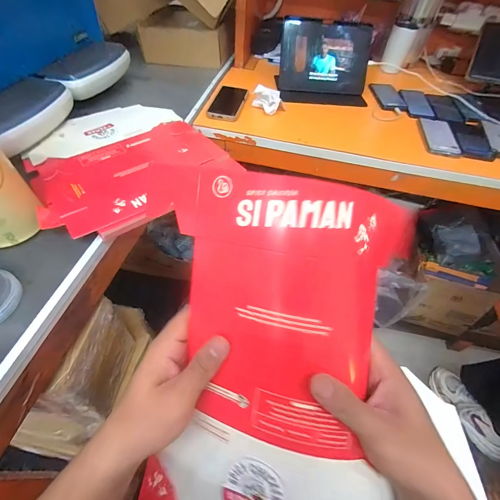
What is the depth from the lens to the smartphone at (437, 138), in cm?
70.8
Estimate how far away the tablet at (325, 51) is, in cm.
79.2
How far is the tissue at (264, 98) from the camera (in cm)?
72.9
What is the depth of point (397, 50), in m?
0.905
